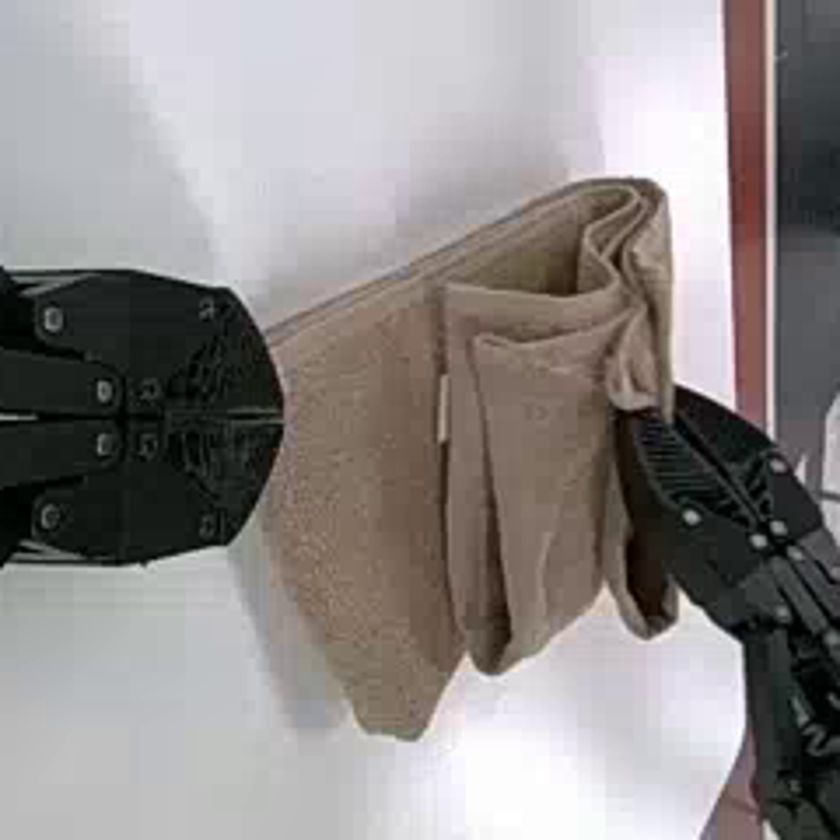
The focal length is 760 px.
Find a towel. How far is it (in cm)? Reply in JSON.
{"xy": [460, 372], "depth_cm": 27.3}
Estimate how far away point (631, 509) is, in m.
0.280
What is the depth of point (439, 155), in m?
0.290
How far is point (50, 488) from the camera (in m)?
0.133
